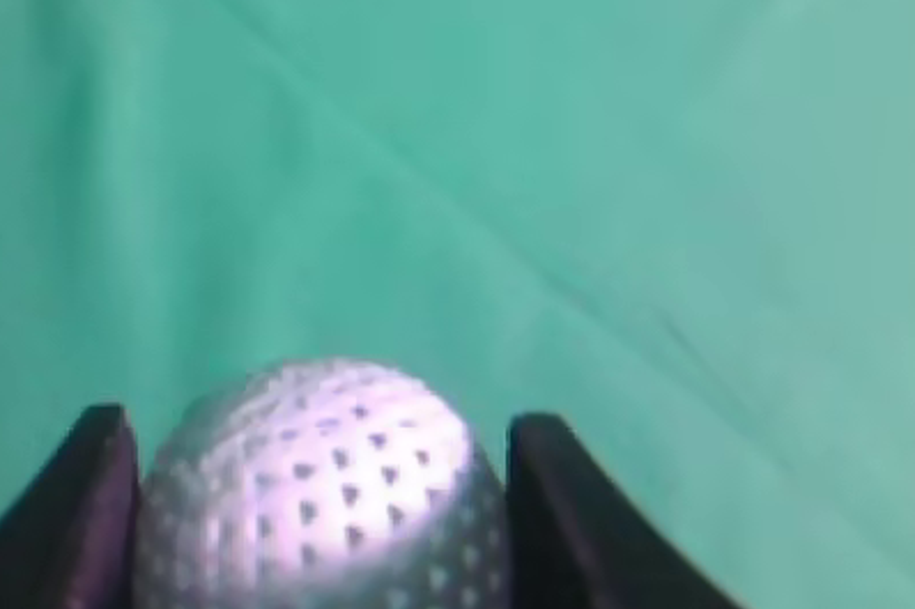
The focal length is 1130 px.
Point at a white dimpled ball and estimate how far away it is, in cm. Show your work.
Location: (323, 564)
Endpoints: (139, 558), (506, 558)
Span in pixels = 506 - 139 = 367 px
Actual span ~ 3.4 cm
Distance = focal length * actual span / span in pixels = 1130 * 3.4 / 367 = 10.5 cm
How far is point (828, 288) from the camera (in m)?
0.299
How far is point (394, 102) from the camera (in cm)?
30.5
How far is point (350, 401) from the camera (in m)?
0.110
